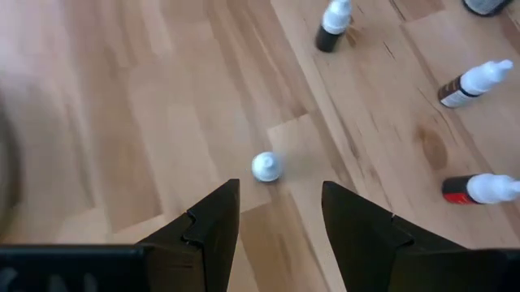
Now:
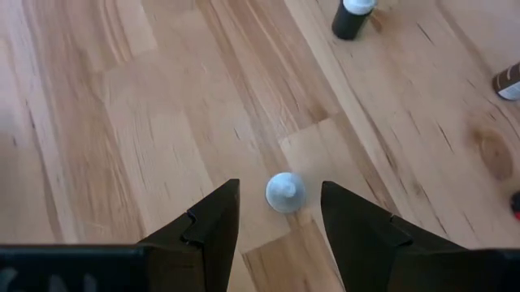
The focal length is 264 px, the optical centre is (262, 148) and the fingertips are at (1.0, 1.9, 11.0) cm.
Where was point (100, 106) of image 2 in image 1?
[126, 96]
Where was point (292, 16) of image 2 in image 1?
[284, 31]
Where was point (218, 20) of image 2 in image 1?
[224, 31]
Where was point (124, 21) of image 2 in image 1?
[147, 26]
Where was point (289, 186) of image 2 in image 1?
[269, 161]
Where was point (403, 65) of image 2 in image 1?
[369, 74]
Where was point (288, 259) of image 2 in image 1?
[268, 222]
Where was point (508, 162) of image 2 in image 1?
[443, 156]
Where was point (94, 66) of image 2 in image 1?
[120, 63]
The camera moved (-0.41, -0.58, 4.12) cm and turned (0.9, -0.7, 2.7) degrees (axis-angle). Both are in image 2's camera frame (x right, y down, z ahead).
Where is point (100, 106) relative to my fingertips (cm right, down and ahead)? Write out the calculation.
Same point in image 1: (126, 96)
Lens distortion: small
Corrected for the turn = (126, 96) rotated by (-0.9, 0.7, -2.7) degrees = (128, 107)
Disparity in x = 128 - 100 = 28 px
Pixels from centre = 128 - 262 = -134 px
Depth = (focal length * move right - pixels from centre * move ahead) / disparity = (264 * (-0.41) - (-134) * 4.12) / 28 = (-108.24 - (-552.08)) / 28 = 443.84 / 28 = 15.9 cm
Right of the camera = (x - centre x) * depth / focal length = (100 - 262) * 15.9 / 264 = -9.8 cm
Down from the camera = (y - centre y) * depth / focal length = (106 - 148) * 15.9 / 264 = -2.5 cm
From the fingertips = (right, down, depth) - fingertips = (-9.8, -2.5, 15.9) - (1.0, 1.9, 11.0) = (-10.8, -4.4, 4.9) cm
Is that point where the fingertips would close? no
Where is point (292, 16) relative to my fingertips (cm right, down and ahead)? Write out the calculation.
Same point in image 1: (284, 31)
Lens distortion: small
Corrected for the turn = (284, 31) rotated by (-0.9, 0.7, -2.7) degrees = (282, 35)
Disparity in y = 35 - 16 = 19 px
Pixels from centre = 35 - 148 = -113 px
Depth = (focal length * move down - pixels from centre * move ahead) / disparity = (264 * (-0.58) - (-113) * 4.12) / 19 = (-153.12 - (-465.56)) / 19 = 312.44 / 19 = 16.4 cm
Right of the camera = (x - centre x) * depth / focal length = (292 - 262) * 16.4 / 264 = 1.9 cm
Down from the camera = (y - centre y) * depth / focal length = (16 - 148) * 16.4 / 264 = -8.2 cm
From the fingertips = (right, down, depth) - fingertips = (1.9, -8.2, 16.4) - (1.0, 1.9, 11.0) = (0.9, -10.1, 5.4) cm
Is that point where the fingertips would close? no
